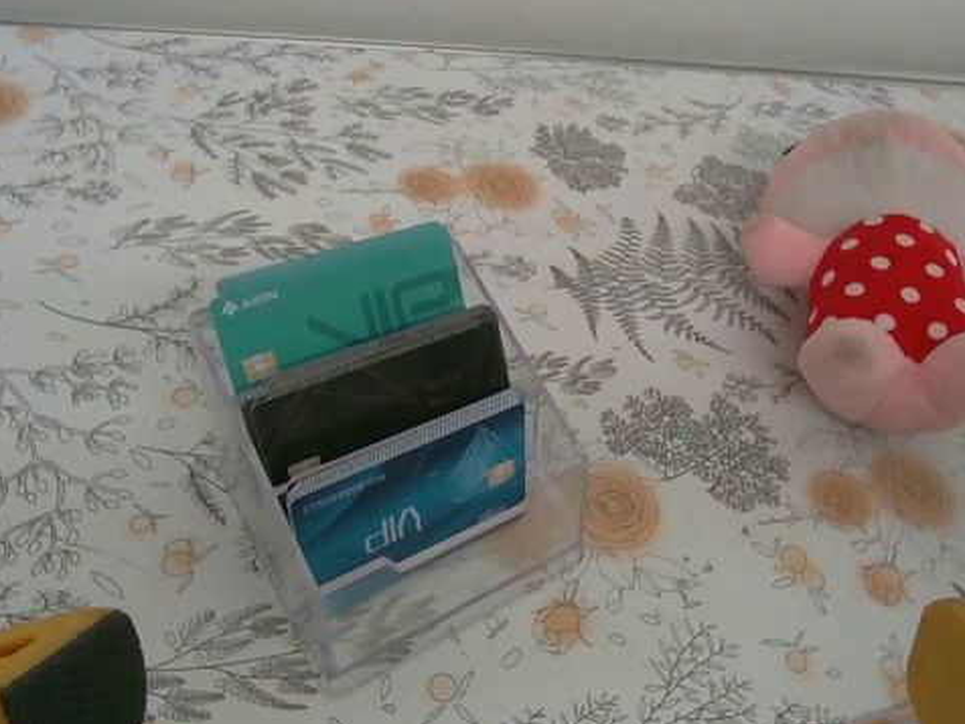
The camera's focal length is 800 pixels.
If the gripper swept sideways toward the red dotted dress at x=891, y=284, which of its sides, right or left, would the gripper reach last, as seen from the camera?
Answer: Right
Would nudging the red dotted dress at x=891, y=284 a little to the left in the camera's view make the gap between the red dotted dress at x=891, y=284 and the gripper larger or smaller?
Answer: Smaller
